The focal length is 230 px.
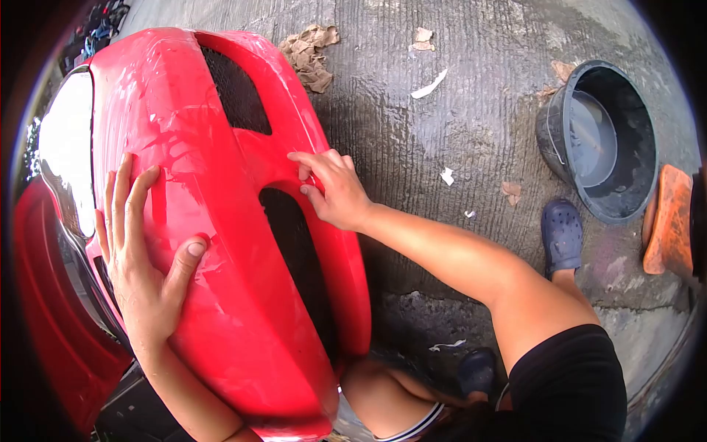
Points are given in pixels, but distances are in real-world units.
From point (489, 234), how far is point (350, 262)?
361 millimetres

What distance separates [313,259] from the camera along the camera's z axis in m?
0.439

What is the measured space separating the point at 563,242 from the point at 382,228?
0.455 metres

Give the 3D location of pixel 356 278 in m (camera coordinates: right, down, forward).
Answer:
(-0.009, 0.105, 0.444)

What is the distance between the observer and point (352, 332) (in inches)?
19.59

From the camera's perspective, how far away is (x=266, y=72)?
0.323 metres

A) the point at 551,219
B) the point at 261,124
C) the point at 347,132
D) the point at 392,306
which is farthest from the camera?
the point at 392,306

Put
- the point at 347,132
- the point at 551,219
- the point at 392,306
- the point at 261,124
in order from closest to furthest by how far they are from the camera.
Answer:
the point at 261,124 < the point at 551,219 < the point at 347,132 < the point at 392,306

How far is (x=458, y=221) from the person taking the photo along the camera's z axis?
0.541m

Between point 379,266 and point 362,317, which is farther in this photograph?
point 379,266

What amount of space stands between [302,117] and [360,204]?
18.5 cm

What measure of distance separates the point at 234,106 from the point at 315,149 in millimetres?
161

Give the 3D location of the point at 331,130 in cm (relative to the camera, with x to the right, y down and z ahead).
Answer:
(-8.3, -26.0, 58.1)

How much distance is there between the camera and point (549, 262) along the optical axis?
0.428 m

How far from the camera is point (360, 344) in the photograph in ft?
1.685

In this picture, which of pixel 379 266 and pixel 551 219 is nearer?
pixel 551 219

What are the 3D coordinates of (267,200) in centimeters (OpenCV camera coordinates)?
(-14.7, -3.9, 33.4)

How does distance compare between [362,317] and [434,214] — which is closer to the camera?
[362,317]

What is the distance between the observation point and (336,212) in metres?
0.336

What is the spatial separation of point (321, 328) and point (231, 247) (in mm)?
364

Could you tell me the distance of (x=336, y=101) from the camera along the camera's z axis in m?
0.544

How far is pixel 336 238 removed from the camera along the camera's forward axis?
42.3cm

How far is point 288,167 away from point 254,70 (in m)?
0.216
